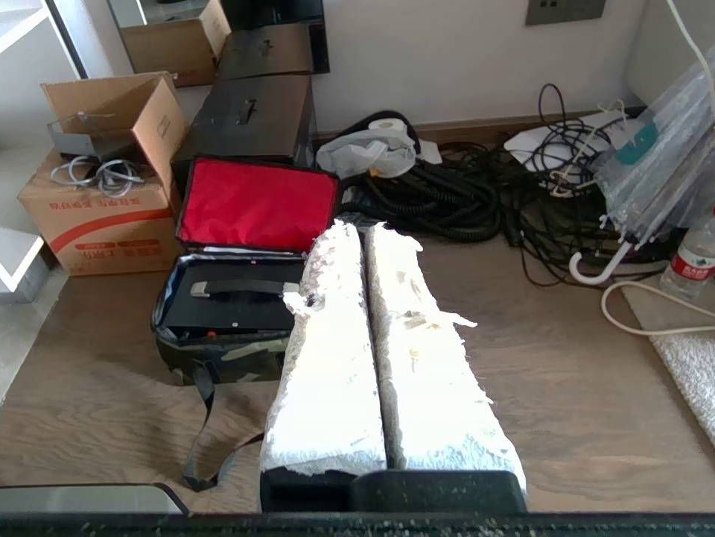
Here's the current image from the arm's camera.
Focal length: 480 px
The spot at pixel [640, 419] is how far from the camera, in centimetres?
79.4

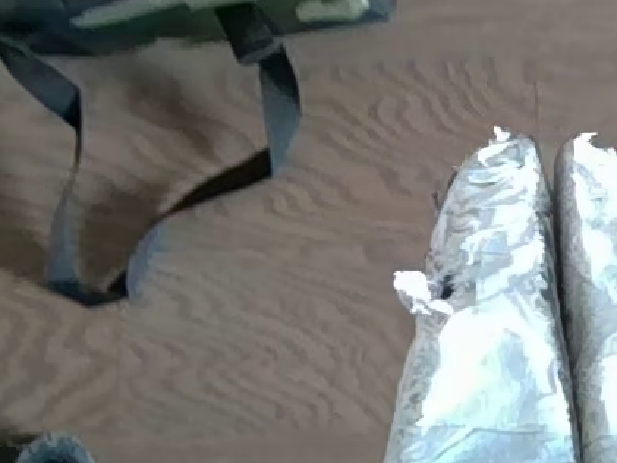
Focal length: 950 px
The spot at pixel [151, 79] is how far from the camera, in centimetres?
72.4

